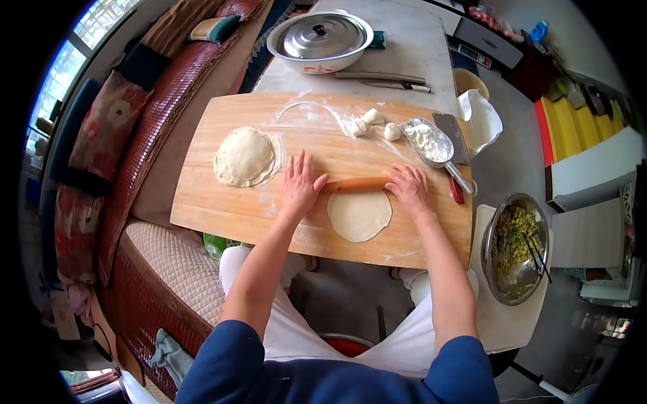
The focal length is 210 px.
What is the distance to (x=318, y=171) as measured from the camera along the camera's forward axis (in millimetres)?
536

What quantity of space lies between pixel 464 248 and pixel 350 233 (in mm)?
325

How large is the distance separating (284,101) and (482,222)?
0.742 m

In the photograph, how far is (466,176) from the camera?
52.8 cm

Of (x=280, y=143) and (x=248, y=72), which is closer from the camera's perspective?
(x=280, y=143)

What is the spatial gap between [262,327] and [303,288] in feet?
2.113

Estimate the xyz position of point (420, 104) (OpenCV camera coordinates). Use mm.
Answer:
(282, -353, 579)

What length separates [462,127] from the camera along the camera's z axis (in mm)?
556

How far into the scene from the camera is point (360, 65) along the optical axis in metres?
0.611

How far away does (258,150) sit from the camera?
535 mm

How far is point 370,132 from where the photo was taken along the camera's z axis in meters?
0.556

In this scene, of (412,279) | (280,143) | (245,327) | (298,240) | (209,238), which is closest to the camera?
(245,327)

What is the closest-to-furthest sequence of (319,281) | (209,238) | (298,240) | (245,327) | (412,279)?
(245,327) < (298,240) < (412,279) < (209,238) < (319,281)

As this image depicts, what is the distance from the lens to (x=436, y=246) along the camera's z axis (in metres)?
0.381

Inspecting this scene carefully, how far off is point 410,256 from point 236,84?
47.39 inches

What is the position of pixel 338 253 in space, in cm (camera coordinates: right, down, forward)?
(0.8, 10.3, 50.5)

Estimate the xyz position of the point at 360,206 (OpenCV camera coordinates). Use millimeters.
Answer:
(64, -12, 516)

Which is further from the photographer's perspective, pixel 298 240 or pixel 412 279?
pixel 412 279

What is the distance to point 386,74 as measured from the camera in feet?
2.003

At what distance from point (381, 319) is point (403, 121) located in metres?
0.793

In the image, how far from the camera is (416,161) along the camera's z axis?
0.543 meters

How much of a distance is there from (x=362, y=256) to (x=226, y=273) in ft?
1.149

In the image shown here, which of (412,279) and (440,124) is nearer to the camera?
(440,124)
